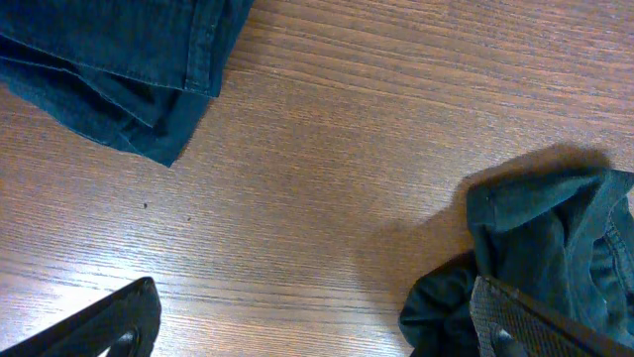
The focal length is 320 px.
- What's the left-right, up-down, front-back correction to get the jaws on the dark cloth seen at <115, 62>? [millimetres] Leave out the unit. Use signs: + is right and up and forward.
= -101, 54, 98
